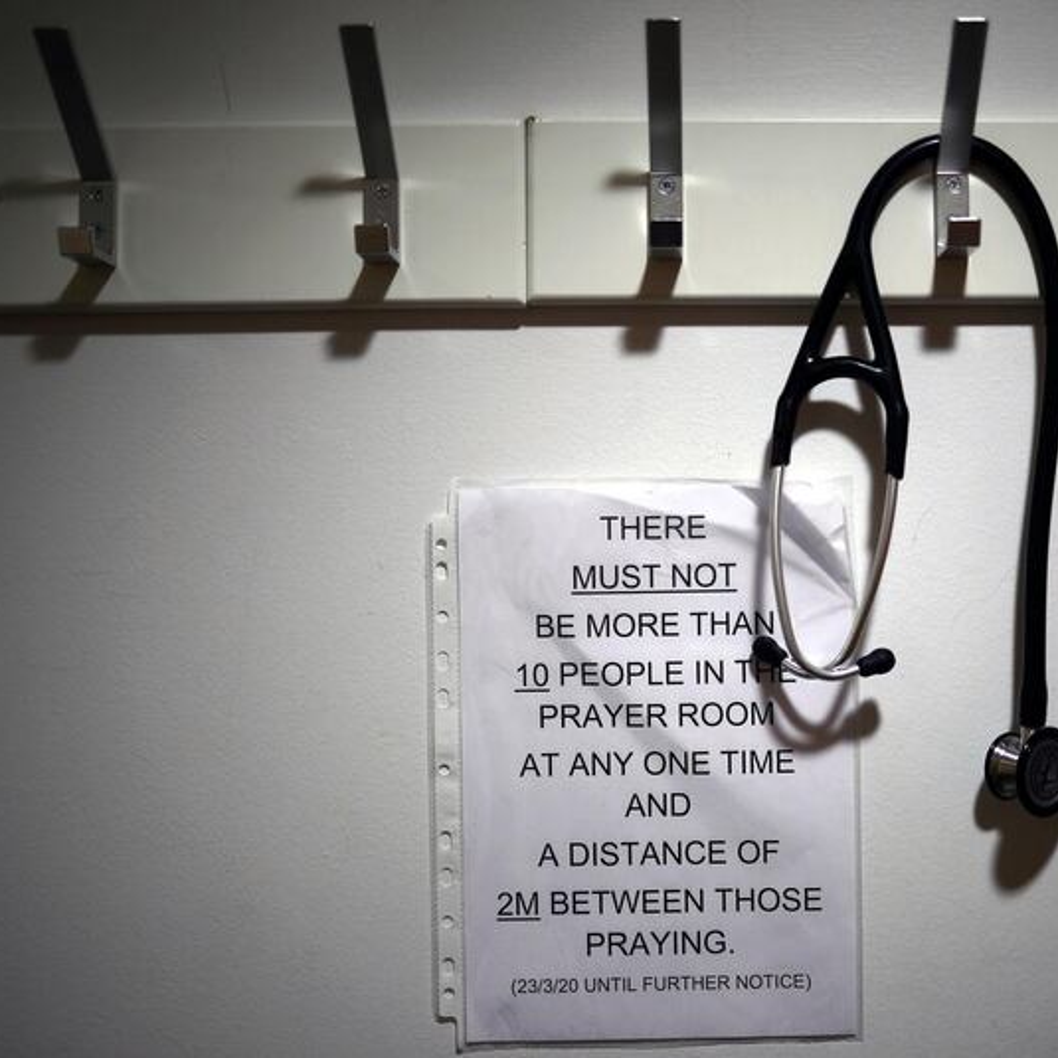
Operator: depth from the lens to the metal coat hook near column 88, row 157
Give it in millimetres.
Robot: The metal coat hook near column 88, row 157 has a depth from the camera of 667 mm.
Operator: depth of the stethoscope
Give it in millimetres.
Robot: The stethoscope has a depth from the camera of 651 mm.
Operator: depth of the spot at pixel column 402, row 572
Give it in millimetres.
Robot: The spot at pixel column 402, row 572 has a depth from the camera of 691 mm.
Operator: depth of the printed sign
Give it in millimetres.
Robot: The printed sign has a depth from the camera of 686 mm.
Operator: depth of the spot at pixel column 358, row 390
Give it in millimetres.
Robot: The spot at pixel column 358, row 390 has a depth from the camera of 693 mm.
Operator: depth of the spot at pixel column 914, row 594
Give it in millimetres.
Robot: The spot at pixel column 914, row 594 has a depth from the camera of 693 mm.
